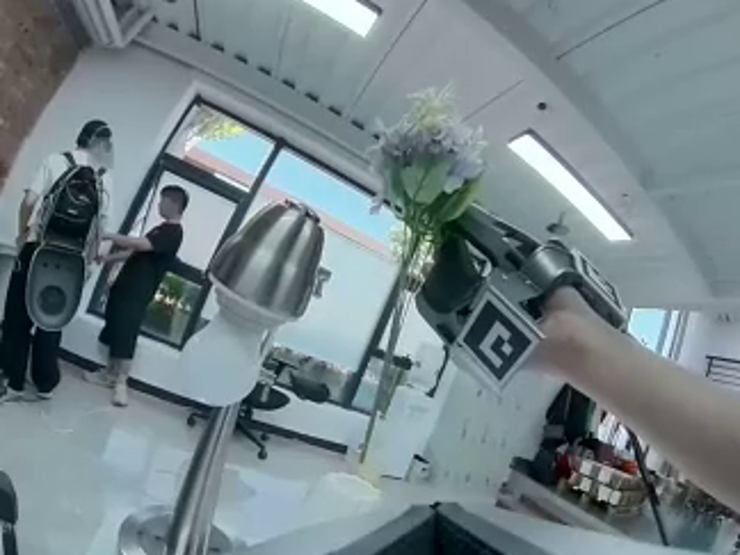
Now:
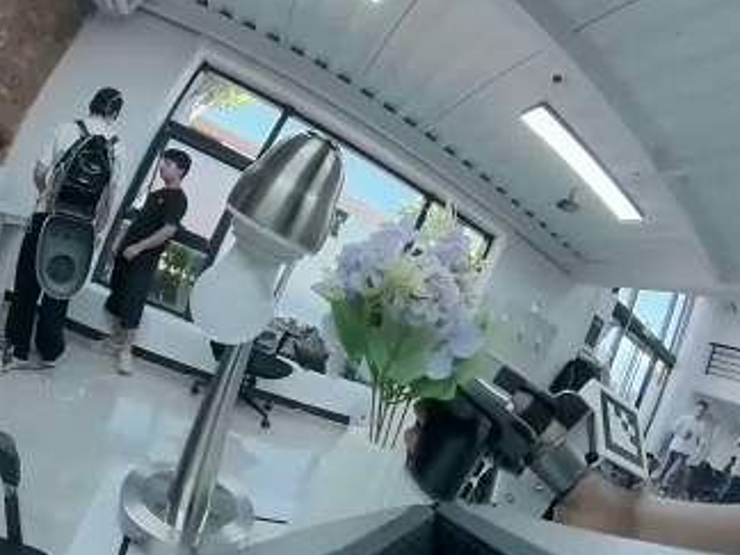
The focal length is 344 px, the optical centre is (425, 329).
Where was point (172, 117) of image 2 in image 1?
[167, 149]
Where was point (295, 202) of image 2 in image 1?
[275, 272]
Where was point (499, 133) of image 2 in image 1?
[487, 160]
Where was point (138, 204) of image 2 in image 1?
[133, 235]
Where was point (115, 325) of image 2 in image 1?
[110, 356]
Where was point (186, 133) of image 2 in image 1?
[180, 165]
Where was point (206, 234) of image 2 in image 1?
[201, 265]
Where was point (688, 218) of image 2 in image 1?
[677, 235]
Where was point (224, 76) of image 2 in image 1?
[218, 109]
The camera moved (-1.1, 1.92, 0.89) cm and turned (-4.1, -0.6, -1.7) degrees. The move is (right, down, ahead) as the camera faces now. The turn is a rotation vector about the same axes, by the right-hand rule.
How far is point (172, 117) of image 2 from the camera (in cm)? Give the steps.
Match in image 1: (167, 149)
Lens distortion: too large to triangulate
Estimated depth ≈ 232.1 cm
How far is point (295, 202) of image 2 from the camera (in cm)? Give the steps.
Match in image 1: (275, 272)
Lens distortion: too large to triangulate
Estimated depth ≈ 16.0 cm
